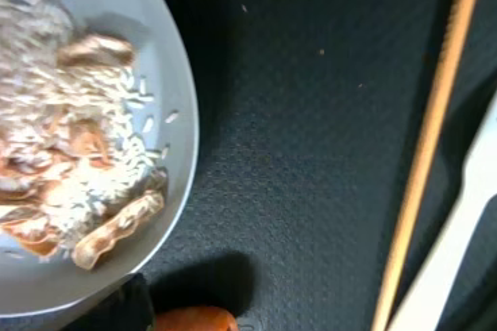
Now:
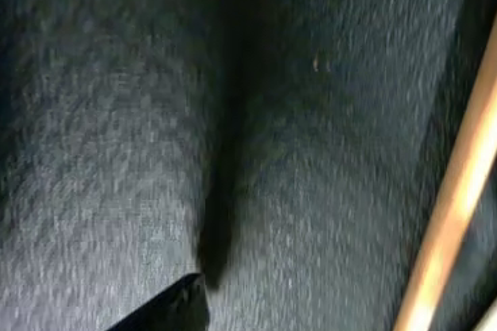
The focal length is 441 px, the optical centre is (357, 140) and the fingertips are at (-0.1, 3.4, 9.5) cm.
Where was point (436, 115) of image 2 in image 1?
[414, 113]
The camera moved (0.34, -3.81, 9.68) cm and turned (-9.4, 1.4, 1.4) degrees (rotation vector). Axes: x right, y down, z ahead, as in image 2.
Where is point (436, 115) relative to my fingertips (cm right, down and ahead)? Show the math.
Match in image 1: (414, 113)
Lens distortion: small
With the camera's turn undone = (414, 113) rotated by (9.4, -1.4, -1.4) degrees = (403, 38)
Disparity in y = 38 - 115 = -77 px
Pixels from centre = 38 - 140 = -102 px
Depth = (focal length × move down - pixels from centre × move ahead) / disparity = (441 × (-3.81) - (-102) × 9.68) / (-77) = (-1680.21 - (-987.36)) / (-77) = -692.85 / (-77) = 9.0 cm
Right of the camera = (x - centre x) × depth / focal length = (436 - 357) × 9.0 / 441 = 1.6 cm
Down from the camera = (y - centre y) × depth / focal length = (115 - 140) × 9.0 / 441 = -0.5 cm
Offset = (right, down, depth) - fingertips = (1.6, -0.5, 9.0) - (-0.1, 3.4, 9.5) = (1.7, -3.9, -0.5) cm
Between the fingers? no
